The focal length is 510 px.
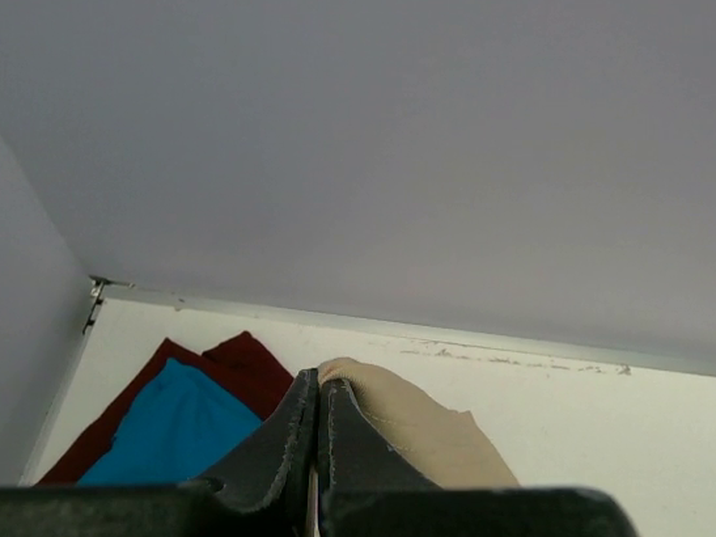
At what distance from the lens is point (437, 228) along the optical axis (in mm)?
502

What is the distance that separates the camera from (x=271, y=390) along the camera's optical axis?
55.6 cm

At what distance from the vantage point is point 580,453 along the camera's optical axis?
0.569 metres

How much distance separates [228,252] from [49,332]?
0.733 ft

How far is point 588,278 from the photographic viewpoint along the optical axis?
1.783ft

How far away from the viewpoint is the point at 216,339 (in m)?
0.604

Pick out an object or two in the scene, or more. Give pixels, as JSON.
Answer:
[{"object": "tan shirt", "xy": [410, 425]}]

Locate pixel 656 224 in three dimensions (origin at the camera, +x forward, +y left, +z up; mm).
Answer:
(469, -273, 40)

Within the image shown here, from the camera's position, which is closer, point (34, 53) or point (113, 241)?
point (34, 53)

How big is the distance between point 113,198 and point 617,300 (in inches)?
21.72

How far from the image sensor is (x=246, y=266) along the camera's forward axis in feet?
1.928

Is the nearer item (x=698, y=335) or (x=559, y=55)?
(x=559, y=55)

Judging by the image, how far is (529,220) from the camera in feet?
1.578

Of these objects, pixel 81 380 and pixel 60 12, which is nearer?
pixel 60 12

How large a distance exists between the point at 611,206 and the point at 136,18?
0.408 meters

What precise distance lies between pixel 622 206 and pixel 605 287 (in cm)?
13.0

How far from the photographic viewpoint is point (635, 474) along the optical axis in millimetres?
561

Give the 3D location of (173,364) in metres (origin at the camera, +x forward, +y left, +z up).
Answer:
(0.531, 0.195, -0.102)
